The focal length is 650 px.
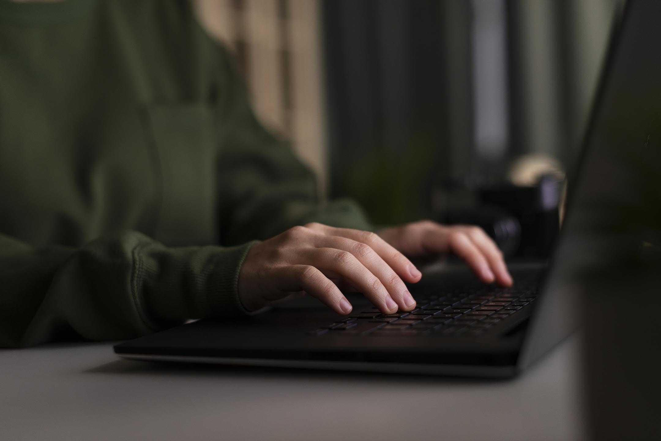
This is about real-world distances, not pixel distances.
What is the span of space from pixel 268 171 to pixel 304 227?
625 millimetres

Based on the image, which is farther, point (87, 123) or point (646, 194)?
point (87, 123)

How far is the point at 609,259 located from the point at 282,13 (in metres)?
3.54

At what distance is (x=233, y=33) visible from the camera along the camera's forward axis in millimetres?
3205

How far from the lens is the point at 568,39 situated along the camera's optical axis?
3.14 m

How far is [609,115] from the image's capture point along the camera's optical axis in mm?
307

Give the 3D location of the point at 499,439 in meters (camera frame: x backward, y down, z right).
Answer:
(-0.30, 0.10, 0.08)

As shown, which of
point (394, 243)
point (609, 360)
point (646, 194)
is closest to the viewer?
point (609, 360)

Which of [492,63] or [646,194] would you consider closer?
[646,194]

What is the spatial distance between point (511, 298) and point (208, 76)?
2.67 ft

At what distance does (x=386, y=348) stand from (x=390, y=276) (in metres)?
0.15

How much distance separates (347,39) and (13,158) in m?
3.22

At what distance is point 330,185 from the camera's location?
12.6 ft

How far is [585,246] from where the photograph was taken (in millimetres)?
288

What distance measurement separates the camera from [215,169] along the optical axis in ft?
3.94

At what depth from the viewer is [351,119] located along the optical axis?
3.92 metres

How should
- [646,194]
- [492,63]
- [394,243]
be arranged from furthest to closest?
[492,63], [394,243], [646,194]

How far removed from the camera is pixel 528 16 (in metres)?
3.23

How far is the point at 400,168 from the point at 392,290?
2844 mm

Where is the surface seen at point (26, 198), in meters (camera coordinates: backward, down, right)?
(-0.89, -0.03, -0.42)

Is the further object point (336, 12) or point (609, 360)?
point (336, 12)

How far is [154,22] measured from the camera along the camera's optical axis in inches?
46.0

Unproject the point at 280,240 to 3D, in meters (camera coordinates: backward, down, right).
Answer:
(-0.59, 0.02, -0.05)
